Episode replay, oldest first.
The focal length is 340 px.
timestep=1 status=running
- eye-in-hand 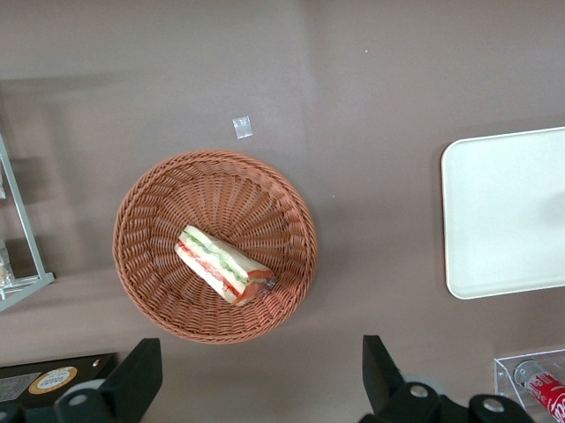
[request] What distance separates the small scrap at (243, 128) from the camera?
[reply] 20.6 inches.
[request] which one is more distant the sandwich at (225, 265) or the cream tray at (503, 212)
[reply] The cream tray.
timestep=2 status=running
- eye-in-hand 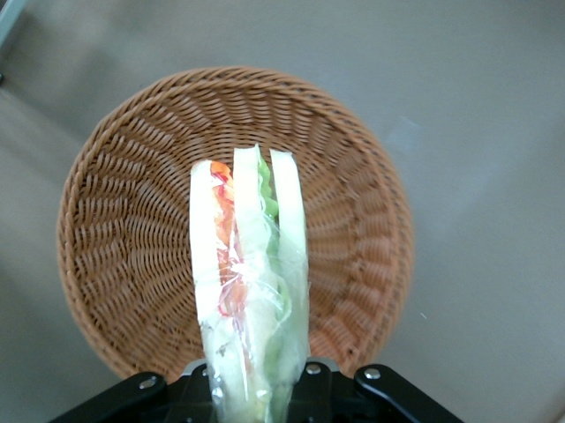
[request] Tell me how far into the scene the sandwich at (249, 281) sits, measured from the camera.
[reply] 4.8 inches.
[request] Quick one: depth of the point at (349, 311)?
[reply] 12.2 inches.
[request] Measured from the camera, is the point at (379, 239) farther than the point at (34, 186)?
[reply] No.
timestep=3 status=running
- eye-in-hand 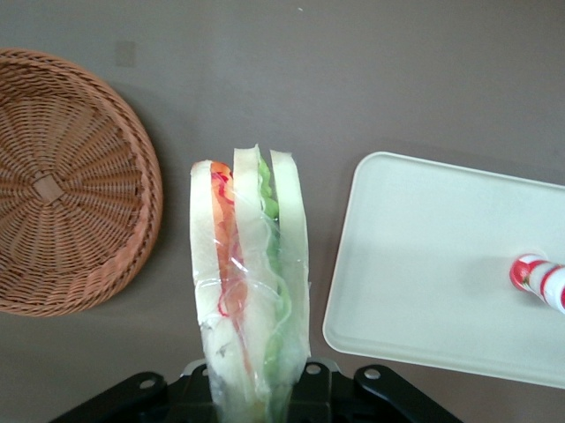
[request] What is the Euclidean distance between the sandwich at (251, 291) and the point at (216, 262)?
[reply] 0.7 inches.
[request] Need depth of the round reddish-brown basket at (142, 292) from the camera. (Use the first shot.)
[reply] 20.4 inches.
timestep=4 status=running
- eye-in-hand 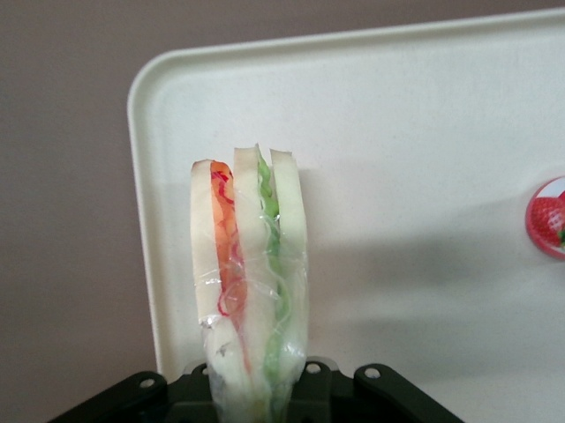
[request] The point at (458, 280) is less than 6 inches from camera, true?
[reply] No.
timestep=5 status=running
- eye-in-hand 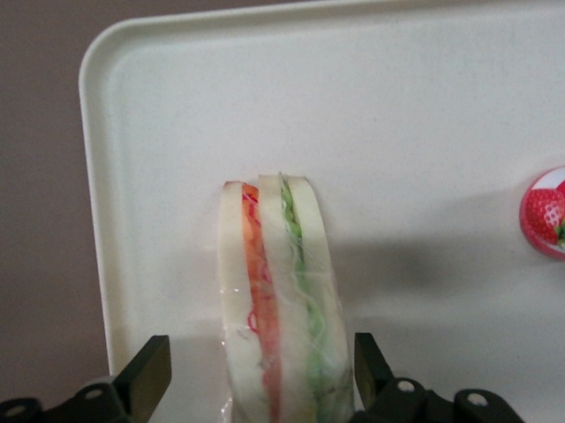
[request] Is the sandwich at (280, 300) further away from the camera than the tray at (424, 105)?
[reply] No.
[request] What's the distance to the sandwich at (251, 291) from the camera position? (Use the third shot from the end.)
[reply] 4.6 inches.
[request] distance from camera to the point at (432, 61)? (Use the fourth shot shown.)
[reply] 8.0 inches.
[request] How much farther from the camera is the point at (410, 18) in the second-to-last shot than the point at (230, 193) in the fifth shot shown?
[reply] 1.2 inches.
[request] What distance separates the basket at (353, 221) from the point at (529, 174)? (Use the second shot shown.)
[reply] 6.9 inches.
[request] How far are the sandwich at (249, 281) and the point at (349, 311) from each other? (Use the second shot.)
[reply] 8.4 inches.
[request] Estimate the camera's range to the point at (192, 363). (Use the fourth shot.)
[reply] 8.5 inches.
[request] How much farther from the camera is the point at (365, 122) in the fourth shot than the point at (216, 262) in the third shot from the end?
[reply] 3.3 inches.
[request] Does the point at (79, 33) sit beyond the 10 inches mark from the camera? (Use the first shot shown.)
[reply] Yes.
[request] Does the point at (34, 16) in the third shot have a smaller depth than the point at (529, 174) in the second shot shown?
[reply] No.
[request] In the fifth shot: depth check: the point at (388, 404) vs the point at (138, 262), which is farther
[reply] The point at (138, 262).
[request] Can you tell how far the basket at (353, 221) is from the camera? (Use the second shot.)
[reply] 12.5 inches.
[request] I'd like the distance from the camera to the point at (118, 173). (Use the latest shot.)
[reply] 7.5 inches.
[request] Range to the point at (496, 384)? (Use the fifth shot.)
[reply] 7.5 inches.
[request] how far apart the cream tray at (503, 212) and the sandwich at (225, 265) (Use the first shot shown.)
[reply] 17.8 inches.
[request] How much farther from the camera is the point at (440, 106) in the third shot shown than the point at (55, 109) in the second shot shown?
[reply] 3.5 inches.
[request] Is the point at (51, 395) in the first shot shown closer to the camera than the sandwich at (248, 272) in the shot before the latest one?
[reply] No.
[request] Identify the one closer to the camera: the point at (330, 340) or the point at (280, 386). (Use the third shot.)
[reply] The point at (280, 386).
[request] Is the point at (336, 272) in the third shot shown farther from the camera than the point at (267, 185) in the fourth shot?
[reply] Yes.
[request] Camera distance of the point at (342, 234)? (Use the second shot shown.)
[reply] 12.5 inches.
